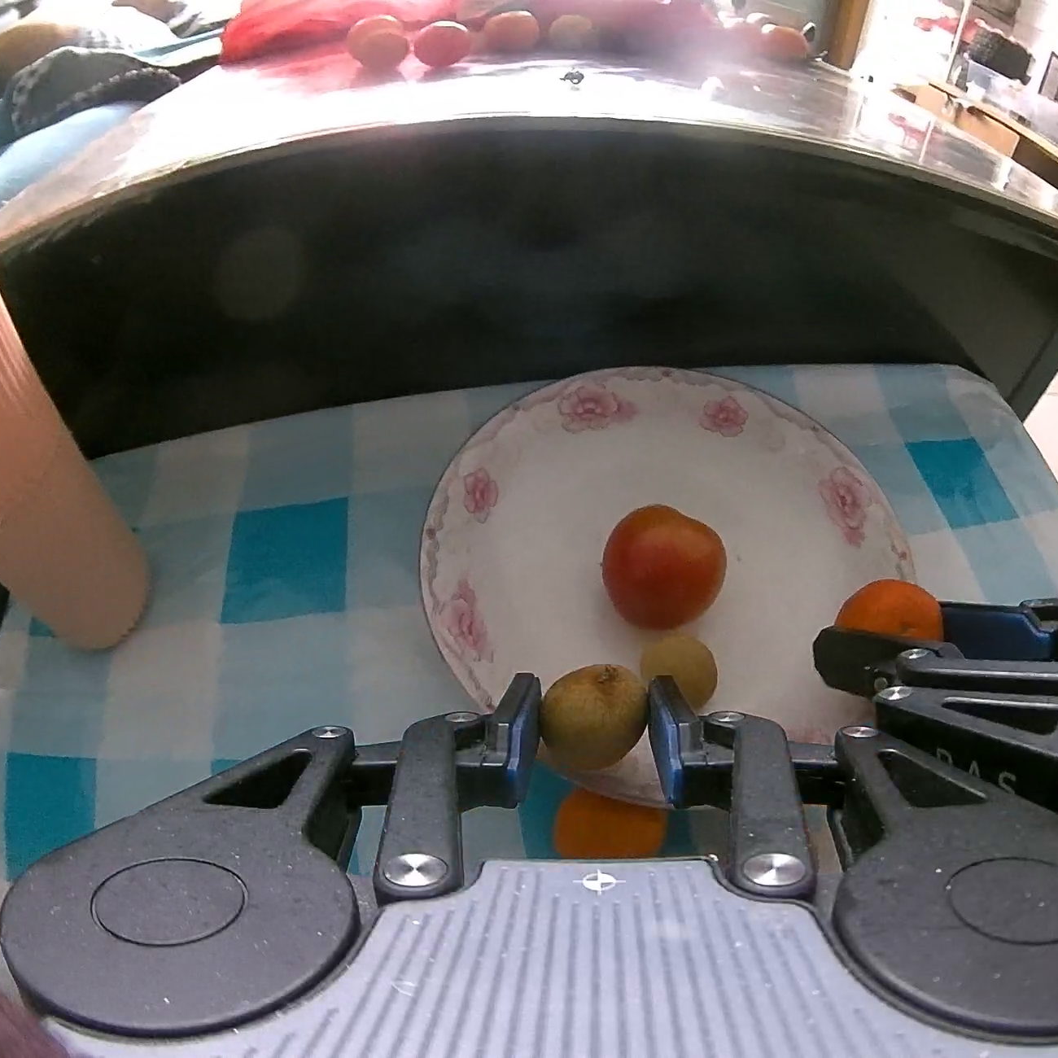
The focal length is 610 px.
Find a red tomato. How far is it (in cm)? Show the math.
Location: (663, 566)
Endpoints: (633, 626), (688, 516)
Size in the image = √((688 − 633)² + (626 − 516)²) = 123 px
Real size ≈ 4.1 cm
Depth = focal length × real size ÷ size in the image = 610 × 4.1 ÷ 123 = 20.3 cm
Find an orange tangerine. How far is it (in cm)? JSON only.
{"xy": [889, 609], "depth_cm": 16.6}
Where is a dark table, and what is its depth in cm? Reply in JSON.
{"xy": [568, 163], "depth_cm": 18.6}
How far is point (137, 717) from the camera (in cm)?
17.9
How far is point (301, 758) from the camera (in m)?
0.088
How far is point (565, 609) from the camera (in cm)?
22.0
